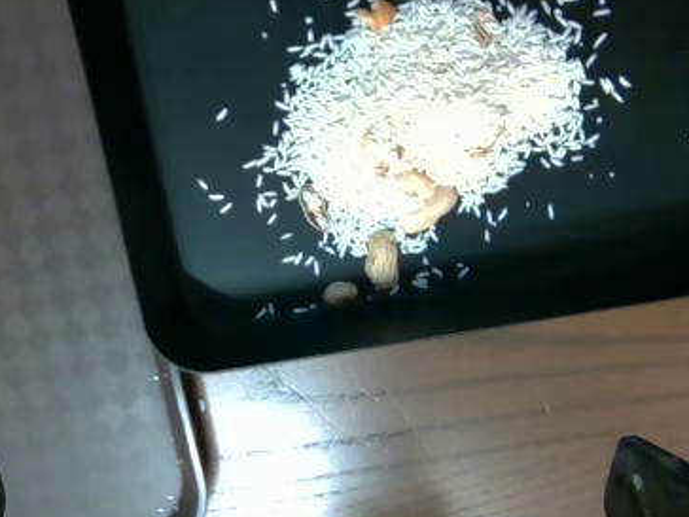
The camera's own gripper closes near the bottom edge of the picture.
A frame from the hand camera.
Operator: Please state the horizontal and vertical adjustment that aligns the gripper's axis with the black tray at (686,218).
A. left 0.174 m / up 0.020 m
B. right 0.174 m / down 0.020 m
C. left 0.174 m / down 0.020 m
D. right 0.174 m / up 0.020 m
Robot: B.
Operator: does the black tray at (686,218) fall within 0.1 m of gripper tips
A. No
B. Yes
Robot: A.
